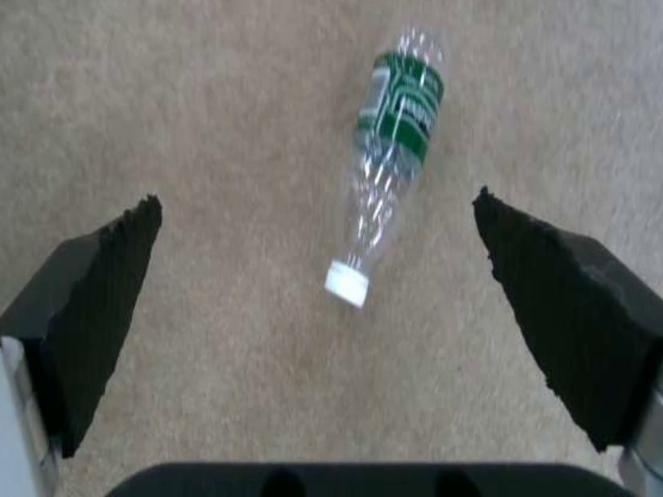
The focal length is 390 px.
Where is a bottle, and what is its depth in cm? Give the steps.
Position in the image: (405, 90)
Edge pixels: (353, 157), (415, 176)
Apparent span = sqrt((415 - 353)**2 + (176 - 157)**2) = 65 px
True span ~ 5.0 cm
Depth = focal length * true span / apparent span = 390 * 5.0 / 65 = 30.0 cm
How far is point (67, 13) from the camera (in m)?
0.396
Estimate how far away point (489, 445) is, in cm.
30.4
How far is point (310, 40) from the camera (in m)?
0.375
